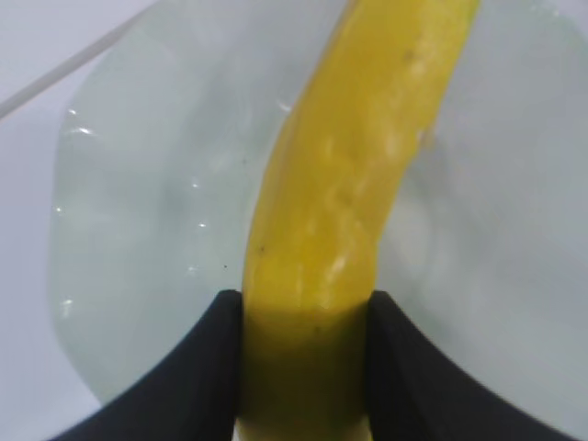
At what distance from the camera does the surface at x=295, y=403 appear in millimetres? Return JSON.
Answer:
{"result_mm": 99}
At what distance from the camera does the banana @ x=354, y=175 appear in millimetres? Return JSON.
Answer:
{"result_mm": 101}
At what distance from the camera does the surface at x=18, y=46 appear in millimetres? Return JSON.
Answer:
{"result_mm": 239}
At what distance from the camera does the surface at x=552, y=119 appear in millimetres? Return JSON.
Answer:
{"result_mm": 212}
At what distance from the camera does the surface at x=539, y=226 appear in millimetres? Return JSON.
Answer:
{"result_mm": 206}
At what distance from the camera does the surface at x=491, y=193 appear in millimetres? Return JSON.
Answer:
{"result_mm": 207}
